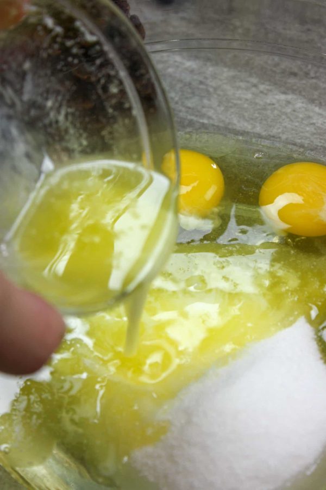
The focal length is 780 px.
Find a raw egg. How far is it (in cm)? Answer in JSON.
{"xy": [196, 181], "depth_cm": 42.9}
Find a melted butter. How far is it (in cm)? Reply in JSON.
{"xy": [95, 236], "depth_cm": 31.5}
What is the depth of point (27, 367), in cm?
28.6
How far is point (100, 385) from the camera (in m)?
0.39
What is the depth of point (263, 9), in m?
0.45
